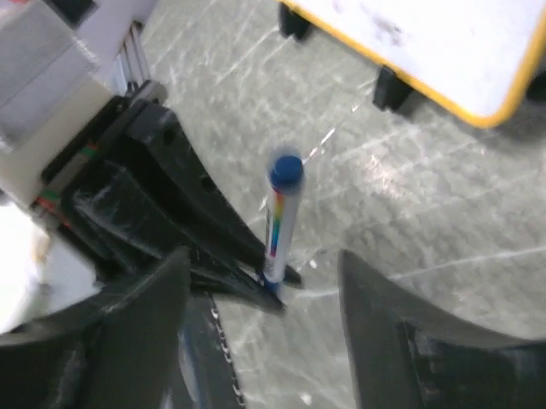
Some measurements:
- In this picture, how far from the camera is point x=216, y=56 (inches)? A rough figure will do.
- The depth is 20 inches.
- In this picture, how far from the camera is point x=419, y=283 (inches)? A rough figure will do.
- The depth is 10 inches.
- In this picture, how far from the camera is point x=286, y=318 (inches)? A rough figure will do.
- The depth is 13 inches.
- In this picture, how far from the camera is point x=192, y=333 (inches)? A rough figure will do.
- The depth is 17 inches.
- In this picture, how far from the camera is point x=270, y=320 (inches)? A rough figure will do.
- The depth is 14 inches.
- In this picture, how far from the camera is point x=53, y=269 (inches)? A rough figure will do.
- The depth is 33 inches.
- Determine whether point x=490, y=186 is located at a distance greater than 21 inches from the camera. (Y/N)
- N
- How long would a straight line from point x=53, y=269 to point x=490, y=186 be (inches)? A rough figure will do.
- Approximately 34 inches.
